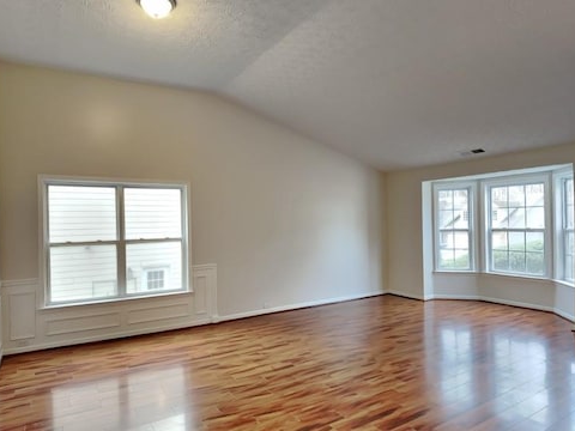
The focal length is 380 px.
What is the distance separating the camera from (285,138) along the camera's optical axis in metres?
5.91

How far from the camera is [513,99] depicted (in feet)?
13.6

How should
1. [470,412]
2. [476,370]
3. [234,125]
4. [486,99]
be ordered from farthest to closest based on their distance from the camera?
[234,125], [486,99], [476,370], [470,412]

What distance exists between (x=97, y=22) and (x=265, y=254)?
3.59m

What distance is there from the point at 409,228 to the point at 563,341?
2837mm

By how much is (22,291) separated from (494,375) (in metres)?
4.68

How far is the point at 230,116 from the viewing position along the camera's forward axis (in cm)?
535

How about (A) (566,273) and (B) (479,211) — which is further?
(B) (479,211)

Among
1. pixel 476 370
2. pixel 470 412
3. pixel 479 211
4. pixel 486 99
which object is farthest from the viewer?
pixel 479 211

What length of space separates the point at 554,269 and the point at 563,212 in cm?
82

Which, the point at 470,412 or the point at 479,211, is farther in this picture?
the point at 479,211

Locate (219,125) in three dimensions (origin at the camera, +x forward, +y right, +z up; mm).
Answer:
(5246, -951, 1257)

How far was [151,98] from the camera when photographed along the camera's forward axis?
186 inches

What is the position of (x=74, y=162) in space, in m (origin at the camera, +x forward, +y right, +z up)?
(4.19, -2.44, 0.61)

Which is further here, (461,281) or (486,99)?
(461,281)

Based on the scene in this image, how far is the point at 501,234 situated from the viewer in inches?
256

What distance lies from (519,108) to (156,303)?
469 cm

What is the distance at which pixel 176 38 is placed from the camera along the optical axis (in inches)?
141

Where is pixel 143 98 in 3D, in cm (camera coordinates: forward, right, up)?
(465, -182, 147)

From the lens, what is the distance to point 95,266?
14.3 feet

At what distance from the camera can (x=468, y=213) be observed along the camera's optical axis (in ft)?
22.2

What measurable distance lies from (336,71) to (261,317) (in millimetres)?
3381

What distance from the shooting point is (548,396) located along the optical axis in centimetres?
307
